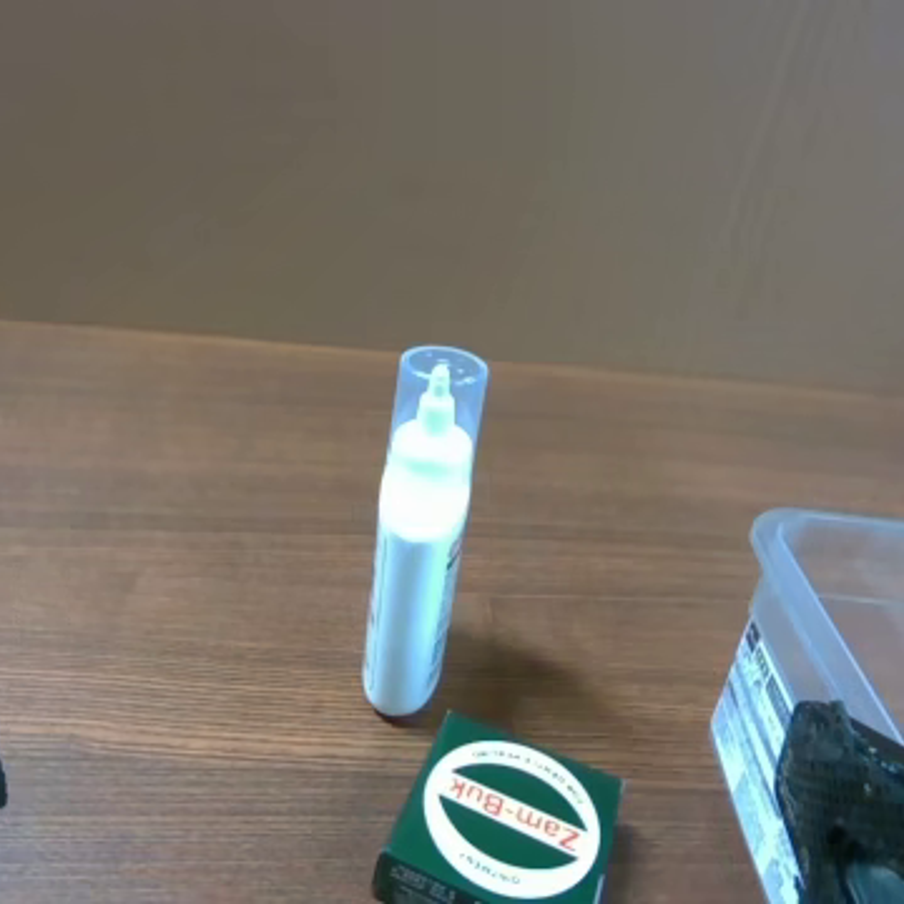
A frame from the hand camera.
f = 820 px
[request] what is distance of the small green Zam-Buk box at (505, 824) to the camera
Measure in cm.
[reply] 25.5 cm.
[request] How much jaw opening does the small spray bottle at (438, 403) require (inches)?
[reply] 1.1 in.
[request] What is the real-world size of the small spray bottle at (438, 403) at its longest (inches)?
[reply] 5.5 in.
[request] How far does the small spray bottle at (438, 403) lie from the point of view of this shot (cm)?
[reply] 27.1 cm.
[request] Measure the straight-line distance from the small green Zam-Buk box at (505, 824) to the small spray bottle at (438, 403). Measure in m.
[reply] 0.136 m.
